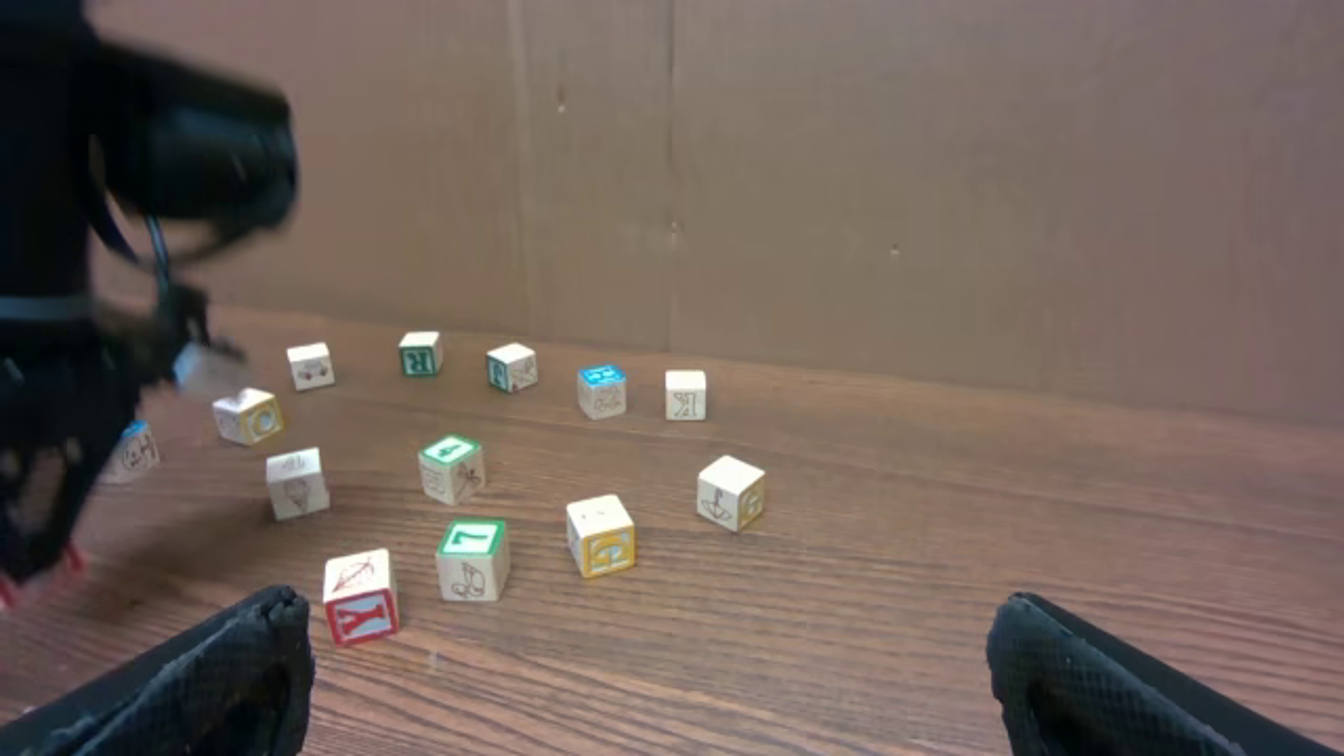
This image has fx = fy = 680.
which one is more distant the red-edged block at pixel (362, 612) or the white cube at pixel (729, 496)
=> white cube
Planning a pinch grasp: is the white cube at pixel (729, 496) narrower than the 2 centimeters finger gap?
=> No.
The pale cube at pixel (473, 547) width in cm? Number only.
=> 4
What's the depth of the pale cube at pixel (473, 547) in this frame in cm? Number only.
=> 35
